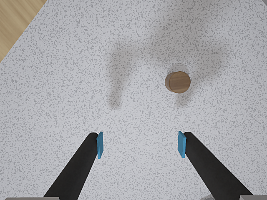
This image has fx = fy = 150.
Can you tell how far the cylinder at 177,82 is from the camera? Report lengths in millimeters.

Its depth is about 164mm.

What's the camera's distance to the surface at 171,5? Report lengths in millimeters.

Roughly 172mm.

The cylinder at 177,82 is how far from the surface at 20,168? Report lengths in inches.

About 9.2in.

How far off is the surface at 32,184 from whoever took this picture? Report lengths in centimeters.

20.0cm, roughly.

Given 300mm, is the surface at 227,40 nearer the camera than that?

Yes.

